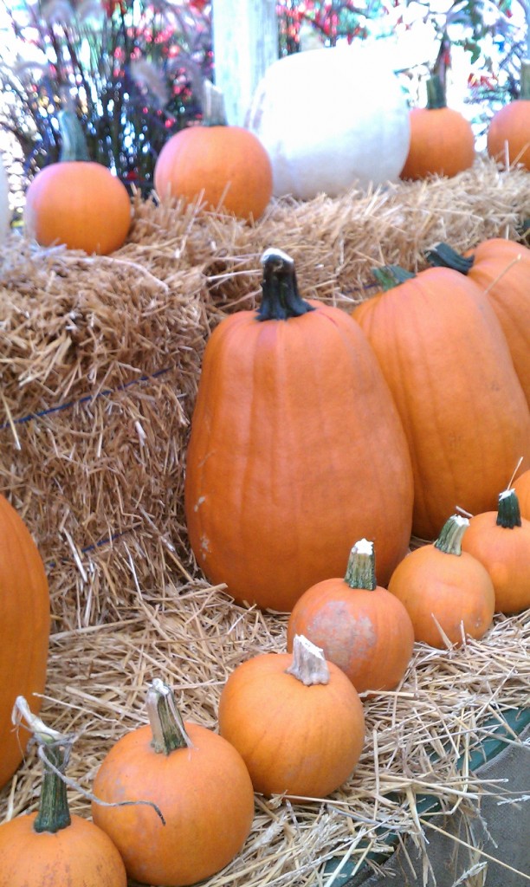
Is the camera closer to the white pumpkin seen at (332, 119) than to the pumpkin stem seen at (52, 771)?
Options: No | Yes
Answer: No
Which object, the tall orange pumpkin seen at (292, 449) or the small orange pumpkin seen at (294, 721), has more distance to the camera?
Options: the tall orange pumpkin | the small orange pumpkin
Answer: the tall orange pumpkin
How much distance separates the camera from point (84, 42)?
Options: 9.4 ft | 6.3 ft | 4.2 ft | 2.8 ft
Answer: 9.4 ft
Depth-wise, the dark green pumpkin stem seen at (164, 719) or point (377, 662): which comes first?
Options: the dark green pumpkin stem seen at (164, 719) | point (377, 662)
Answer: the dark green pumpkin stem seen at (164, 719)
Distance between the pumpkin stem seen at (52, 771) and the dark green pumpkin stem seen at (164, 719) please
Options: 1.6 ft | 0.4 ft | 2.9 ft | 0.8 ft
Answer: 0.4 ft
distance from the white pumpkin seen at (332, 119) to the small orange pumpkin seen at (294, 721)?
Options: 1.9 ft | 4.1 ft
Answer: 4.1 ft
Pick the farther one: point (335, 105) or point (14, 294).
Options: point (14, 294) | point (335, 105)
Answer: point (335, 105)
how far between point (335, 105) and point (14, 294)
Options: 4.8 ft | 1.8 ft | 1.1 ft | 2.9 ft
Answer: 2.9 ft
